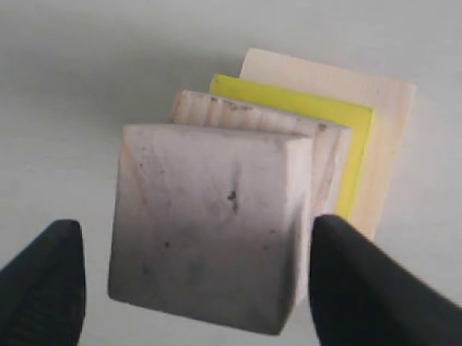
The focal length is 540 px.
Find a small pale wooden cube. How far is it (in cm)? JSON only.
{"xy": [210, 207], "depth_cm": 11.7}
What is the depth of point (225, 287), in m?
0.11
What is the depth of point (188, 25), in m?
0.36
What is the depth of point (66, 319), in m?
0.08
